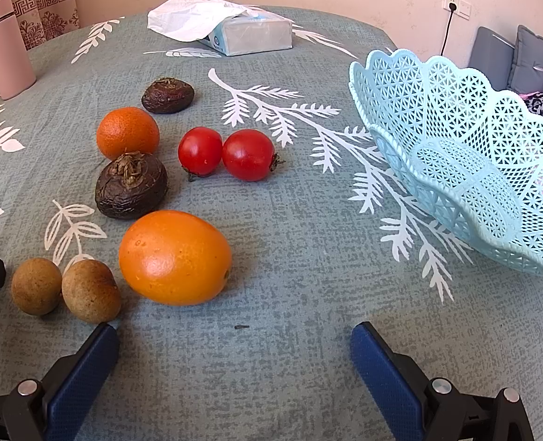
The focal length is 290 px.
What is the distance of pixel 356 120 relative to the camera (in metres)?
0.22

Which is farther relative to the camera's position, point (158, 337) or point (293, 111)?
point (293, 111)

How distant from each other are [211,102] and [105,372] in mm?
205

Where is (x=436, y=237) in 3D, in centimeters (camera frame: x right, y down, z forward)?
(9.7, 0.8, 14.9)

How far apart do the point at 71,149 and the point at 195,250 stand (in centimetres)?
16.1

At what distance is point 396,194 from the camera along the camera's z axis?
168 mm

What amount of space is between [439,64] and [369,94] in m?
0.10

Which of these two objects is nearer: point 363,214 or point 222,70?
point 363,214

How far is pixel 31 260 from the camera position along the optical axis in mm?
93

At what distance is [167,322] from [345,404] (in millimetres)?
79

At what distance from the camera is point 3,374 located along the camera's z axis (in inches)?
2.82

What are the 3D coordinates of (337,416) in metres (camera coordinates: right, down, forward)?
(0.027, 0.071, 0.087)

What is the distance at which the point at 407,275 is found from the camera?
13.1cm

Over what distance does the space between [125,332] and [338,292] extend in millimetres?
94

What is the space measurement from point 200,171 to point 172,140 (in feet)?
0.16

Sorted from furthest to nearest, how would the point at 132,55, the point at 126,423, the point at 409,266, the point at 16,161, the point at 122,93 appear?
the point at 132,55 → the point at 122,93 → the point at 16,161 → the point at 409,266 → the point at 126,423

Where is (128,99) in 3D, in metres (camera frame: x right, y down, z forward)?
(-0.124, -0.113, 0.221)

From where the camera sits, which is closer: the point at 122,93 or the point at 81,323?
the point at 81,323

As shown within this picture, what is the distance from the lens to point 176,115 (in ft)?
0.67

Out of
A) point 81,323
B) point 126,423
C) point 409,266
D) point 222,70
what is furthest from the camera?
point 222,70

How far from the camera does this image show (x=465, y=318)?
4.62 inches

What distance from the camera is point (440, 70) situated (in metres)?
0.20

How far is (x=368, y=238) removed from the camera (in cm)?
14.4
